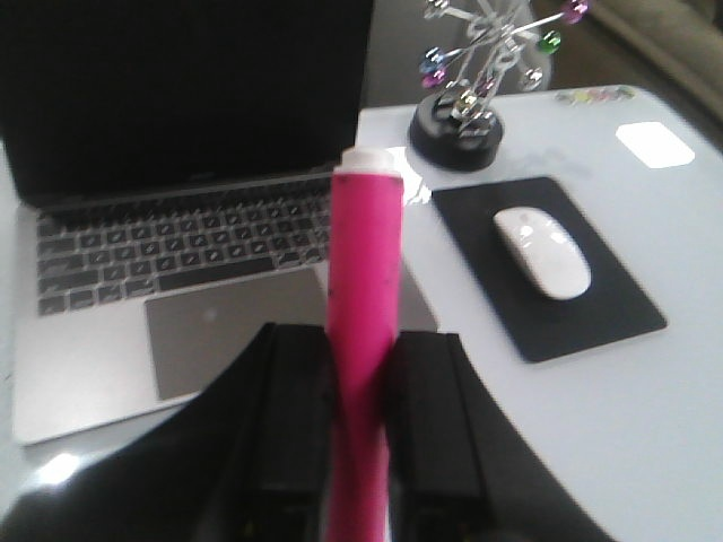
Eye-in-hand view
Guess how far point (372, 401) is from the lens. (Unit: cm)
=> 11.0 centimeters or so.
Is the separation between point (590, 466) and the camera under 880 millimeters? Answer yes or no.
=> yes
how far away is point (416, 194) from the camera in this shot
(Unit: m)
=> Point (416, 194) sits about 0.579 meters away.
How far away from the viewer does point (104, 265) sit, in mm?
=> The camera is 439 millimeters from point (104, 265).
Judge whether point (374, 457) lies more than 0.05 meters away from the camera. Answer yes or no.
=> yes
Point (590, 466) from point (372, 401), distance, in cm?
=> About 36.8 centimeters apart.
